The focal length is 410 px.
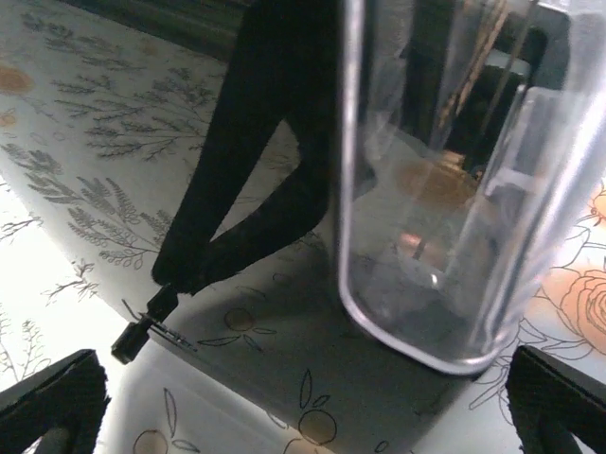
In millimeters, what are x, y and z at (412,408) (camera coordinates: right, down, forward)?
(28, 46, 103)

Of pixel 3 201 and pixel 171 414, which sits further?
pixel 3 201

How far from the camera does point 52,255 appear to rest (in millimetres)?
124

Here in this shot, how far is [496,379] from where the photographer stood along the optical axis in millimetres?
106

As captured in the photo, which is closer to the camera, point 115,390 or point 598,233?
point 115,390

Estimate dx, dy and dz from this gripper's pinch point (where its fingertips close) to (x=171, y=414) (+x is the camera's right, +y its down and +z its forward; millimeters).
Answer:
(-35, 13, 7)

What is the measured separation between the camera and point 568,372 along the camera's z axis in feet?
0.25

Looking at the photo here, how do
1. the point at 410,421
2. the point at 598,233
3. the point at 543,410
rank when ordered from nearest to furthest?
the point at 543,410, the point at 410,421, the point at 598,233

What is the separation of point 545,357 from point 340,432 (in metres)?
0.05

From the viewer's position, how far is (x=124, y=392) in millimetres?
105

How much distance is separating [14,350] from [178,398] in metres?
0.05

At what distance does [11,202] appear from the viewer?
0.13 meters

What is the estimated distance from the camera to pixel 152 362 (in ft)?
0.35

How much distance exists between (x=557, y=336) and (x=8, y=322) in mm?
154

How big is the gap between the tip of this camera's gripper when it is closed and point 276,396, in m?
0.01

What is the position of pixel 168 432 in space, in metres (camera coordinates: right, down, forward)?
(-0.033, 0.051, 0.100)

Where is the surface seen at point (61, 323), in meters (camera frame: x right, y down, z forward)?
(-0.068, 0.027, 0.113)

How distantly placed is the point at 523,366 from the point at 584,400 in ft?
0.06

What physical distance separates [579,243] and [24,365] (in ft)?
0.54

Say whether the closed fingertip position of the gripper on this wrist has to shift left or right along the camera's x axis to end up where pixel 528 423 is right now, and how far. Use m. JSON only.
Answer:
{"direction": "right", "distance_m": 0.047}

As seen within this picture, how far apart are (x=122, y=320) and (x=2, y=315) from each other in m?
0.04

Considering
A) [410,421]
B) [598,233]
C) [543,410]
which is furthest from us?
[598,233]

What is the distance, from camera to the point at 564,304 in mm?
117

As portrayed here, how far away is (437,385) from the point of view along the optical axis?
0.344ft

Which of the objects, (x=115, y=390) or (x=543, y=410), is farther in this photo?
(x=115, y=390)

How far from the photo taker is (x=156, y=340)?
0.359ft
